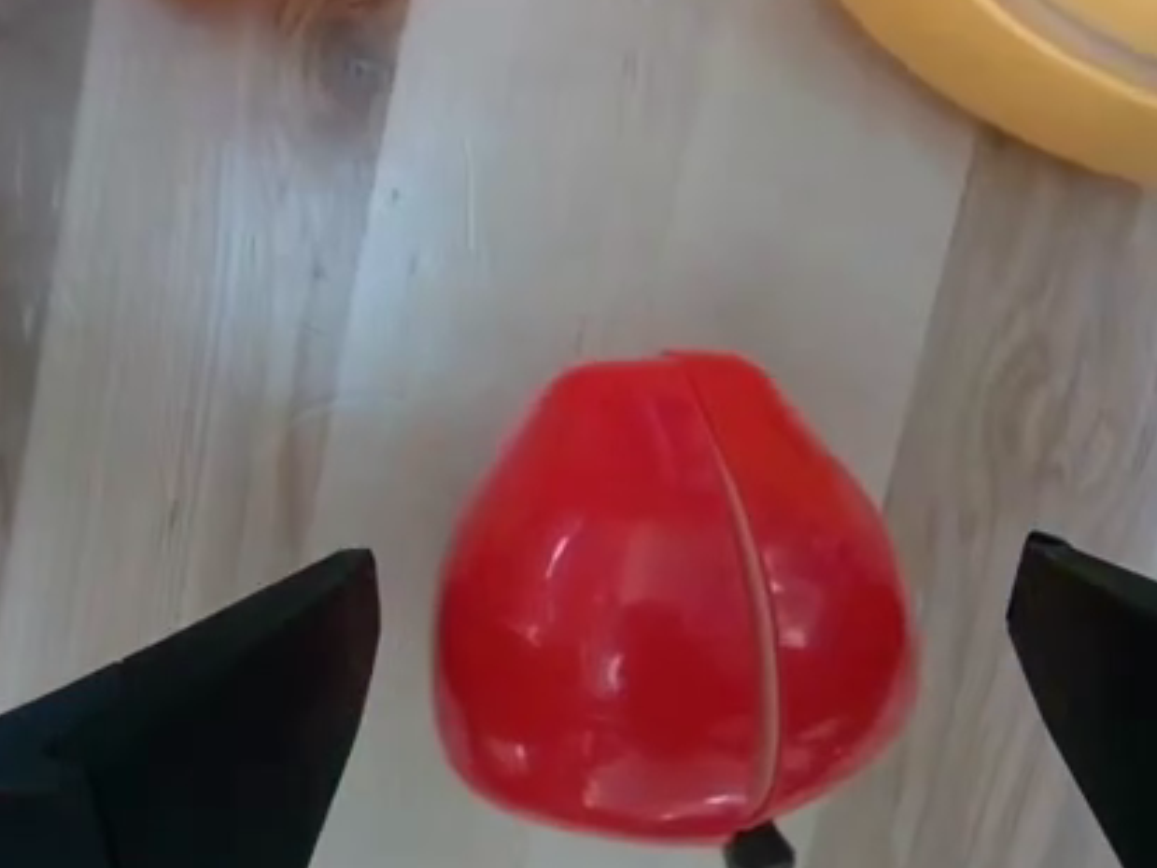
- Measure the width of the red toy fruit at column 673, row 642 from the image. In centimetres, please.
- 5.2 cm
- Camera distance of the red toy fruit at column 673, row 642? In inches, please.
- 3.6 in
